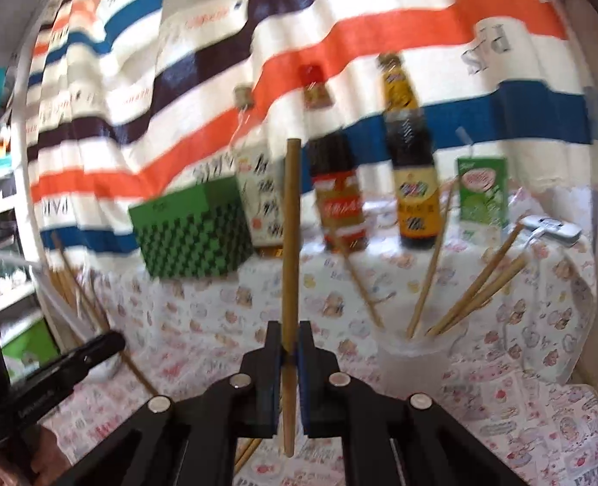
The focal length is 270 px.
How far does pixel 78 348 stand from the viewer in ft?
0.45

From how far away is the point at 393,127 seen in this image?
27.2 cm

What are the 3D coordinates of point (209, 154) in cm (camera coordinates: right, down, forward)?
(-16.2, -16.4, 44.6)

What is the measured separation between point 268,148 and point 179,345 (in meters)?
0.38

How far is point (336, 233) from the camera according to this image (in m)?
0.34

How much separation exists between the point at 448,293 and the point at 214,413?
0.979 ft

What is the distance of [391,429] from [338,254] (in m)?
0.28

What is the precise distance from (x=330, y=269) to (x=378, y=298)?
7.1cm

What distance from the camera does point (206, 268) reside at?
0.35m

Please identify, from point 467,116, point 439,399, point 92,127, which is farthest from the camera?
point 92,127

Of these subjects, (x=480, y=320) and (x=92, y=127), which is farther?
(x=92, y=127)

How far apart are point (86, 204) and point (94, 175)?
0.09 m

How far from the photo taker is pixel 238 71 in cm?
37.4

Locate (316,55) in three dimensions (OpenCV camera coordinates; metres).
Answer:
(0.028, -0.275, 0.314)

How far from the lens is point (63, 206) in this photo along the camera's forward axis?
1.509 feet

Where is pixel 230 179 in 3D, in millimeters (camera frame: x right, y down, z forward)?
(-98, -93, 367)

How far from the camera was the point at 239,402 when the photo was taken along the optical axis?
6.8cm

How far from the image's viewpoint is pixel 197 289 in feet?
1.31

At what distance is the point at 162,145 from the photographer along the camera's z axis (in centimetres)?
38.9

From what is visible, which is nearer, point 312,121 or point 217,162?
point 312,121

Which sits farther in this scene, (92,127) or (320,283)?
(92,127)

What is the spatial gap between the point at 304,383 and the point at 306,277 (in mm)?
258

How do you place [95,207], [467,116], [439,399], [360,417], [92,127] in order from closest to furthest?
[360,417]
[439,399]
[467,116]
[92,127]
[95,207]
